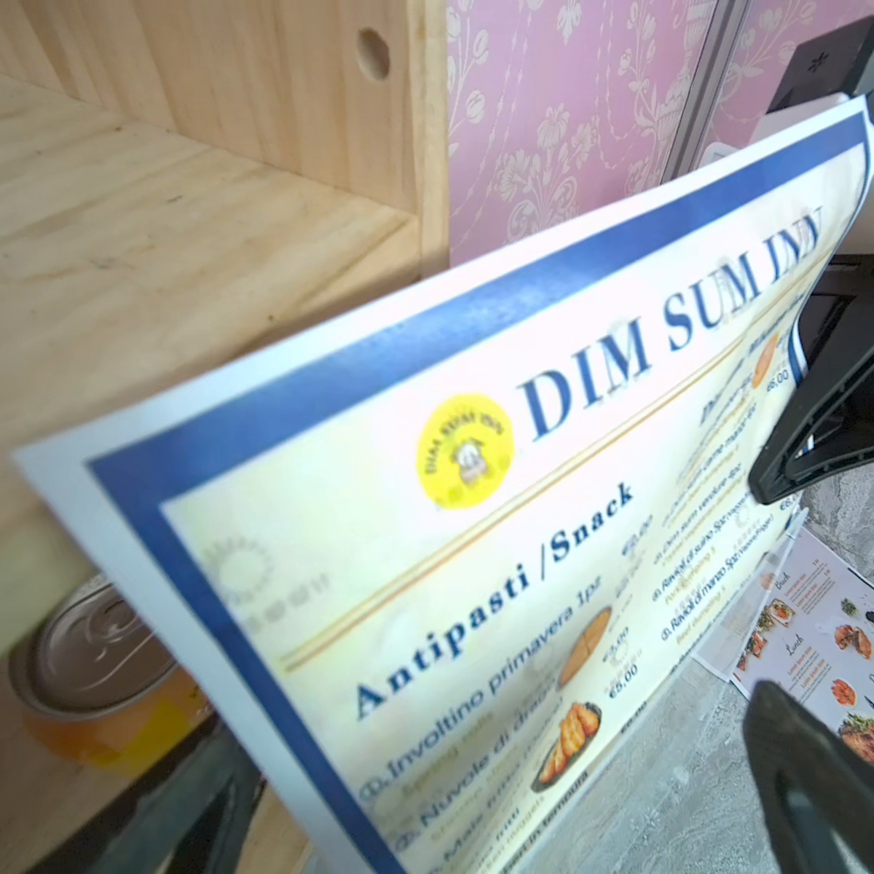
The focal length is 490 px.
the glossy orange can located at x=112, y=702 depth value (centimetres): 13.5
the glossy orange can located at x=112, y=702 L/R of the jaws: left
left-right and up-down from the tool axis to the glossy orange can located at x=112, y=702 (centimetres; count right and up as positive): [-11.0, -3.6]
